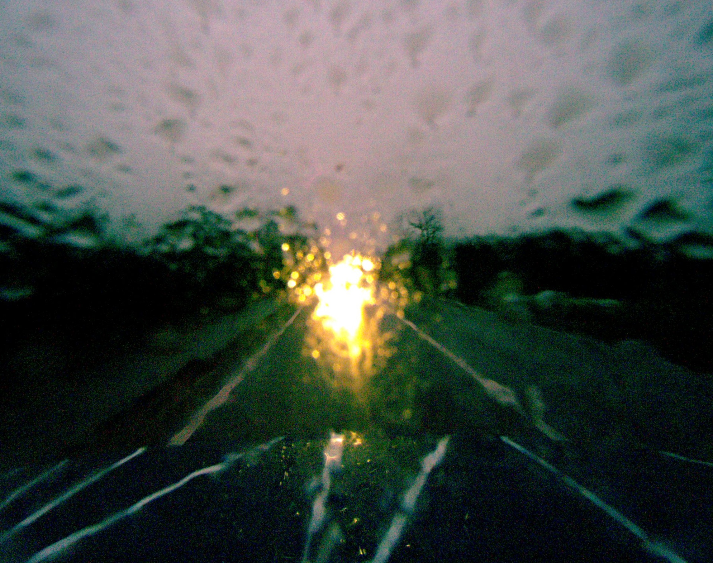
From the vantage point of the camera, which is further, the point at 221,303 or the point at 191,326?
the point at 221,303

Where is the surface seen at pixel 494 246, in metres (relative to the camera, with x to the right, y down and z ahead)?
(20.73, -5.36, 51.11)

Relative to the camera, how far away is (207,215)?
6055 centimetres

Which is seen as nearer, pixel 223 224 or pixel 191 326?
pixel 191 326

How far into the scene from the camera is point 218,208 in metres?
71.4

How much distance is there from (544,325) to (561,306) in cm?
1369

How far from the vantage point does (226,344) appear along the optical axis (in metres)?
8.23

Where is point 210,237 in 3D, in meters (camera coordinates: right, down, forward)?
(-32.89, -9.74, 70.83)

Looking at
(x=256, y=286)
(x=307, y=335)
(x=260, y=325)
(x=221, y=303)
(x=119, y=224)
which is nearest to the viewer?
(x=307, y=335)

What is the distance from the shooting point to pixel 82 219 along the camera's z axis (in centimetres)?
6164

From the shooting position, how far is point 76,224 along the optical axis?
53960 millimetres

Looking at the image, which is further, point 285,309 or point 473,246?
point 473,246

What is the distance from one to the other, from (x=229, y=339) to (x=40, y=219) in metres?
61.7

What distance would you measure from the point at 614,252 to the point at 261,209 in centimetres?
4901

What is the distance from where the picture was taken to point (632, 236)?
128 ft

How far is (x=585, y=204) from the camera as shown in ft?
6.57

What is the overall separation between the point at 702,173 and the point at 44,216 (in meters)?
71.8

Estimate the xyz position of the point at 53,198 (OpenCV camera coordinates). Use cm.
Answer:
(-4891, -1330, 4929)

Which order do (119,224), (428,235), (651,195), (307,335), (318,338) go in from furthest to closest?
(119,224) → (428,235) → (307,335) → (318,338) → (651,195)

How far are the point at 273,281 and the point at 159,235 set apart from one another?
1934 inches

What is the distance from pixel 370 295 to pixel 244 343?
12.4 metres

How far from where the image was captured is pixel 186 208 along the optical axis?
59.6m

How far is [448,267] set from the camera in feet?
122
